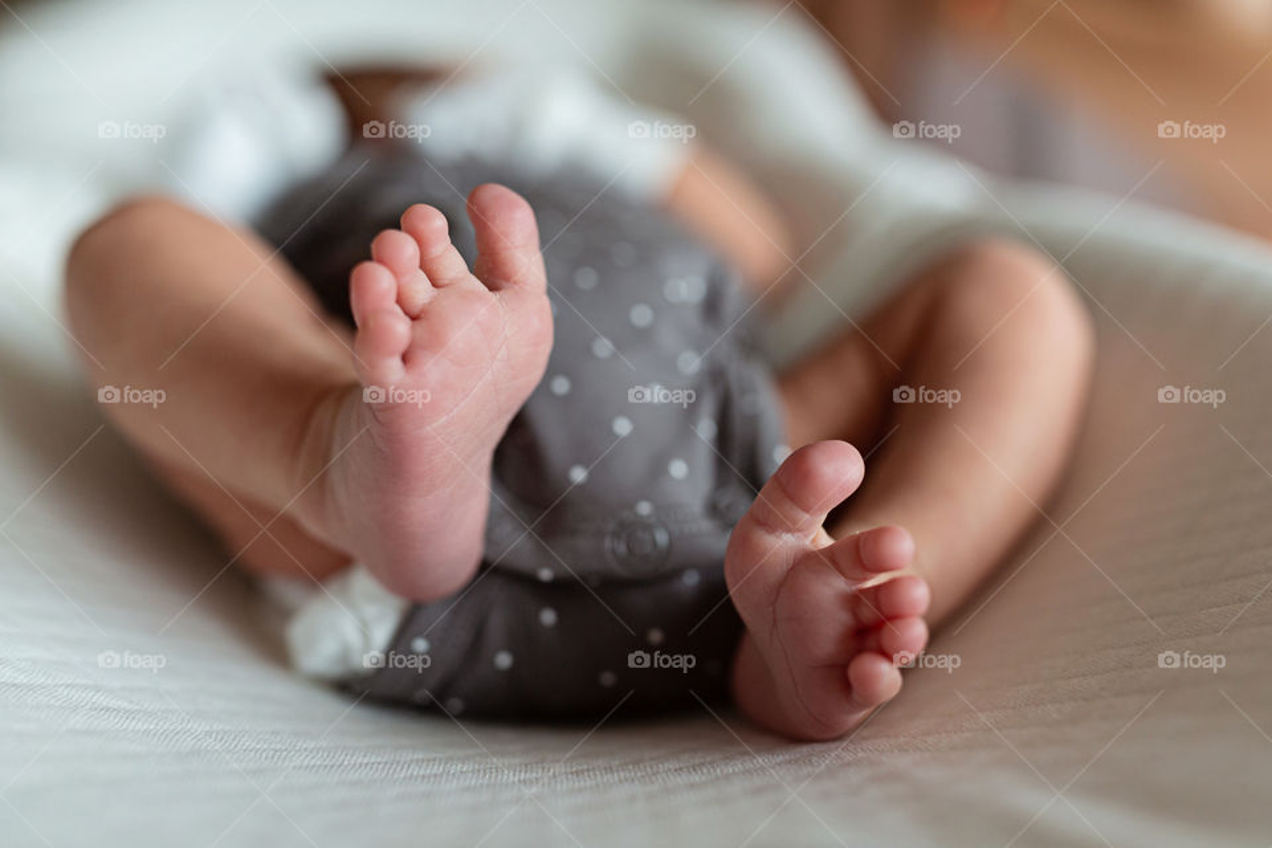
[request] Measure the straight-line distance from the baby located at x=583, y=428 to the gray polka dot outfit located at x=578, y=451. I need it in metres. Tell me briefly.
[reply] Roughly 0.006 metres in a straight line.
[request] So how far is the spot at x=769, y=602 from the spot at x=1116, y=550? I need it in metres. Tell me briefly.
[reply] It's about 0.085 metres.
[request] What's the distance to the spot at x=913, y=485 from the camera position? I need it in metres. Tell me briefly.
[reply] Depth: 0.310 metres.
